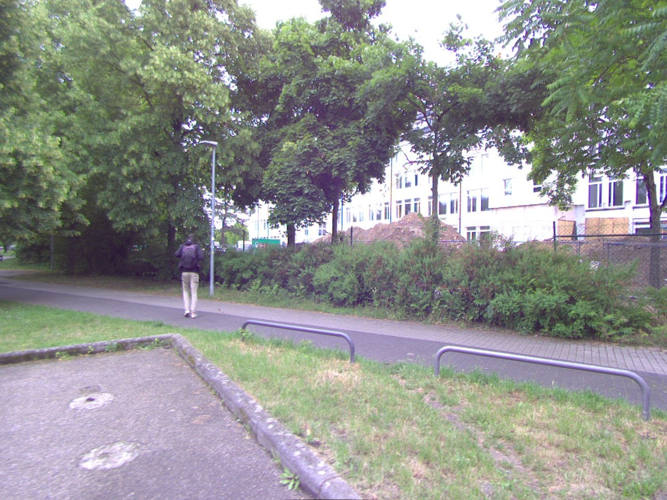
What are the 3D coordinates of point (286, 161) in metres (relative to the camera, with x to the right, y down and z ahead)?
(-1.40, -2.52, 12.23)

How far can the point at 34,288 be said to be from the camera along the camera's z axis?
13.4 meters

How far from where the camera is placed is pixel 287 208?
12120mm

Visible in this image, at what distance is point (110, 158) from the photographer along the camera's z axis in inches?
506

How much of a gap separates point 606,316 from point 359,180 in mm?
8557

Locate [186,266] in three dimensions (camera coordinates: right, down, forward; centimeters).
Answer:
(-313, 33, 876)

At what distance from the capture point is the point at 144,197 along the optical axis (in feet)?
43.4

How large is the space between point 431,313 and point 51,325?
7.27m

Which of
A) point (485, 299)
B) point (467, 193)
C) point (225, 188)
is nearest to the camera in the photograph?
point (485, 299)

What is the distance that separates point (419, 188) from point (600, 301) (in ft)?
164

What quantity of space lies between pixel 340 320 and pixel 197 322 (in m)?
2.85

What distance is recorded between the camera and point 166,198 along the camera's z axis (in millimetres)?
14360

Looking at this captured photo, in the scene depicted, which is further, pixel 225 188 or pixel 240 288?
pixel 225 188

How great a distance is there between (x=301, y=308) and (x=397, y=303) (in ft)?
7.76

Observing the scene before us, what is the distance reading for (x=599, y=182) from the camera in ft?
122

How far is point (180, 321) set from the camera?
8.09 meters

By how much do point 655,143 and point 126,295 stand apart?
12.6 meters

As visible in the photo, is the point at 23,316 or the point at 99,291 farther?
the point at 99,291

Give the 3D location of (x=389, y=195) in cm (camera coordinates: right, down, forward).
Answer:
(841, -788, 6153)

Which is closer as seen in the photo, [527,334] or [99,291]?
[527,334]

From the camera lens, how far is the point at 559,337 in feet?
24.0

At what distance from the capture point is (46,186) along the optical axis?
9556 millimetres

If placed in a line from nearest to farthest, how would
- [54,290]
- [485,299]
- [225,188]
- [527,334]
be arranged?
[527,334], [485,299], [54,290], [225,188]
